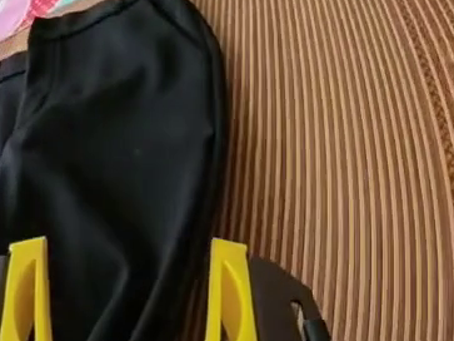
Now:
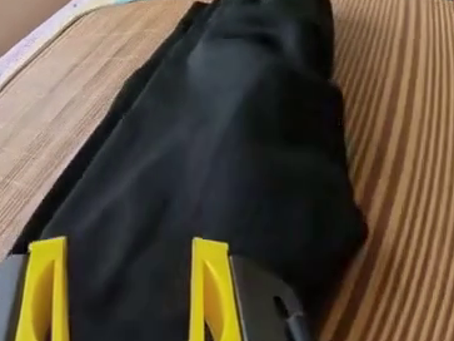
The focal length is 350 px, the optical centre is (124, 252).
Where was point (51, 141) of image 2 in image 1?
out of view
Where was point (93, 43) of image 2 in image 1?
out of view
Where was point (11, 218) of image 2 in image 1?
out of view
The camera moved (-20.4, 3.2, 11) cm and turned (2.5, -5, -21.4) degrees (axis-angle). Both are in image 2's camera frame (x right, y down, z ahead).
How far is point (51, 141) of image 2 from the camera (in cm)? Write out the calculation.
Match in image 1: out of view, so can't triangulate
Estimated depth ~ 45.3 cm
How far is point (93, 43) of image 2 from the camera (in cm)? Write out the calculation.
Match in image 1: out of view, so can't triangulate
Estimated depth ~ 58.5 cm
